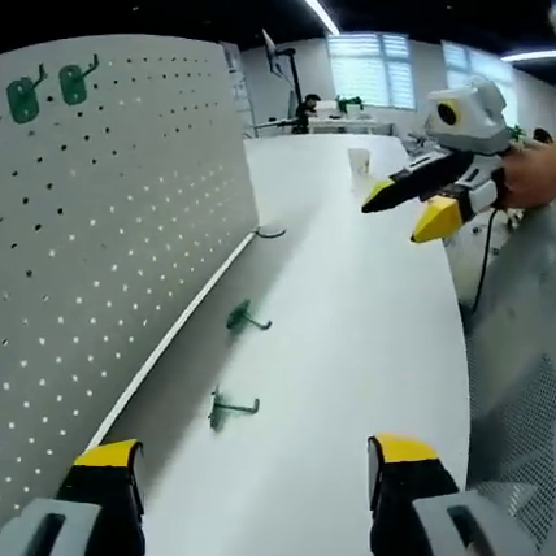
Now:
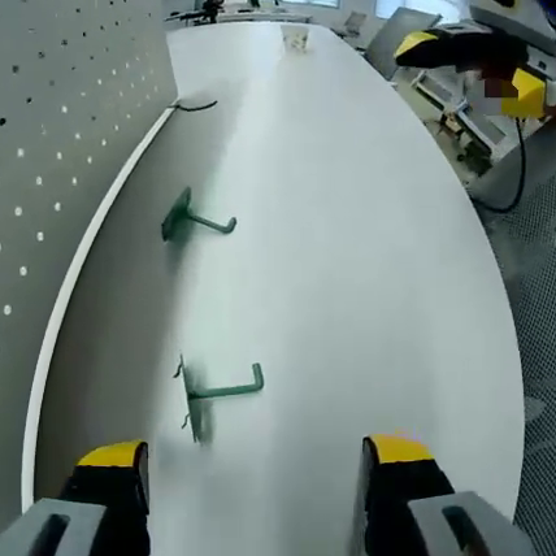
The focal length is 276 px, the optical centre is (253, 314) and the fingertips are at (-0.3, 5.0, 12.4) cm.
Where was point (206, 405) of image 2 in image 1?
[224, 414]
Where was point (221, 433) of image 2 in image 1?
[230, 436]
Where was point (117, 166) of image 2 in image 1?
[201, 282]
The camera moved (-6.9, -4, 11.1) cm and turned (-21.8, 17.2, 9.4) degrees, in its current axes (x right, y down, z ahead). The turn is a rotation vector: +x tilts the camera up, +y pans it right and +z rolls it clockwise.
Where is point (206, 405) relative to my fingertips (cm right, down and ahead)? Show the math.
Same point in image 1: (224, 414)
Lens distortion: small
Corrected for the turn = (224, 414) rotated by (21.8, -17.2, -9.4) degrees = (148, 318)
Shift in y = 318 − 405 = -87 px
Pixels from centre = 318 − 314 = 4 px
Depth = (focal length × move down − pixels from centre × move ahead) / shift = (276 × (-4) − 4 × 11.1) / (-87) = (-1104 − 44.4) / (-87) = -1148.4 / (-87) = 13.2 cm
Right of the camera ≈ -2.4 cm
Down from the camera ≈ 4.5 cm
Offset = (right, down, depth) − fingertips = (-2.4, 4.5, 13.2) − (-0.3, 5.0, 12.4) = (-2.1, -0.5, 0.8) cm
Is that point where the fingertips would close? maybe
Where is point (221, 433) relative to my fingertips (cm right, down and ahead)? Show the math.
Same point in image 1: (230, 436)
Lens distortion: small
Corrected for the turn = (230, 436) rotated by (21.8, -17.2, -9.4) degrees = (159, 336)
Shift in y = 336 − 433 = -97 px
Pixels from centre = 336 − 314 = 22 px
Depth = (focal length × move down − pixels from centre × move ahead) / shift = (276 × (-4) − 22 × 11.1) / (-97) = (-1104 − 244.2) / (-97) = -1348.2 / (-97) = 13.9 cm
Right of the camera ≈ -1.7 cm
Down from the camera ≈ 6.4 cm
Offset = (right, down, depth) − fingertips = (-1.7, 6.4, 13.9) − (-0.3, 5.0, 12.4) = (-1.4, 1.4, 1.5) cm
Is that point where the fingertips would close? maybe
